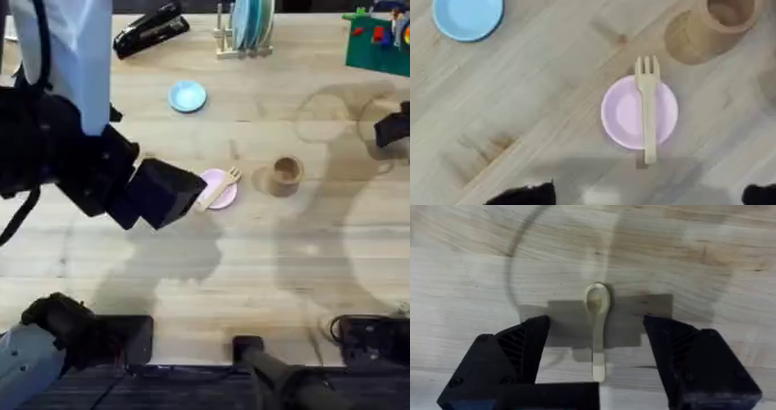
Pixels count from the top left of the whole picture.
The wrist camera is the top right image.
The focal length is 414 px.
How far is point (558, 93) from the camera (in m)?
0.45
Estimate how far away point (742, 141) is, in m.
0.43
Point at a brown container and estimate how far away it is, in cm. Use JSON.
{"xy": [723, 11], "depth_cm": 43.3}
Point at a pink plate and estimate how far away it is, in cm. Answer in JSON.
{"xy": [626, 117], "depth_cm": 43.9}
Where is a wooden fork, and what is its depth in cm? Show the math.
Location: (648, 111)
Opposite edges: (646, 55), (646, 164)
Span in the image = 164 − 55 = 109 px
True span ≈ 11.6 cm
Depth = focal length × true span ÷ span in the image = 414 × 11.6 ÷ 109 = 44.1 cm
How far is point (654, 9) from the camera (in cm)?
45.1
